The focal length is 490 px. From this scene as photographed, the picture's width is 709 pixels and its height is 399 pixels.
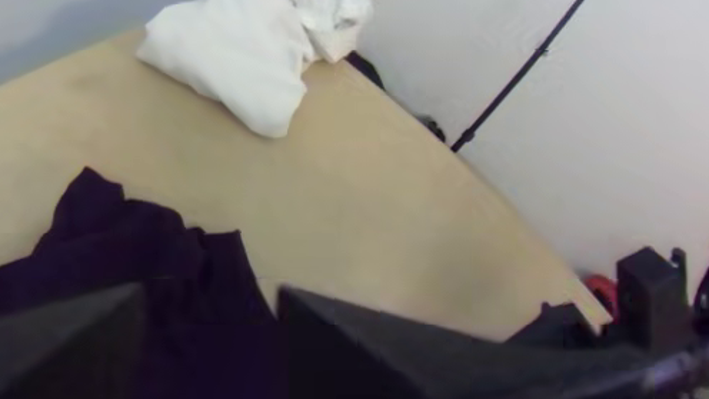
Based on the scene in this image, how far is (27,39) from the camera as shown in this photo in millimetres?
472

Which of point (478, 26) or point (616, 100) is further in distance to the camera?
point (478, 26)

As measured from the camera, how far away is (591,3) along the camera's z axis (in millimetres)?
1431

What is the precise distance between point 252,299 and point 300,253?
0.242ft

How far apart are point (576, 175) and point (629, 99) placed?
357 mm

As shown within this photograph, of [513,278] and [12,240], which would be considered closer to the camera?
[12,240]

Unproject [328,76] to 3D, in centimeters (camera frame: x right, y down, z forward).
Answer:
(-2.9, -14.8, 58.5)

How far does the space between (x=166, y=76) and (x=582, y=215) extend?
5.742ft

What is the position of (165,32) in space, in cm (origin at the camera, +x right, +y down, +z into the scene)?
(-16.9, -15.5, 41.1)

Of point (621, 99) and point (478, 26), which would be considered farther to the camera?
point (478, 26)

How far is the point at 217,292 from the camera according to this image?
333 millimetres

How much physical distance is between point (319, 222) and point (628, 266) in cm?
26.9

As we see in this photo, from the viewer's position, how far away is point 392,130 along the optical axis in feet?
1.93

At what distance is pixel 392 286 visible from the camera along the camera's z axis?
0.45 m

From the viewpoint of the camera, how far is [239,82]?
0.44 m

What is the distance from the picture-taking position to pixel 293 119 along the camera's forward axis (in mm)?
506

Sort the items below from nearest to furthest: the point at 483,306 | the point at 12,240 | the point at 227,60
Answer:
the point at 12,240, the point at 227,60, the point at 483,306

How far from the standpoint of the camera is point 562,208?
6.016 ft

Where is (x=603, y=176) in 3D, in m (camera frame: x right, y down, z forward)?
(0.956, -0.068, 1.691)

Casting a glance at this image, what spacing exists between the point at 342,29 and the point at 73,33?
351 mm

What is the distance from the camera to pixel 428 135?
0.62 m

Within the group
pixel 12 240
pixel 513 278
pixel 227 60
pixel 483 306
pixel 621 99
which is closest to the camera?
pixel 12 240

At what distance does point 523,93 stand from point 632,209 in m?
0.62
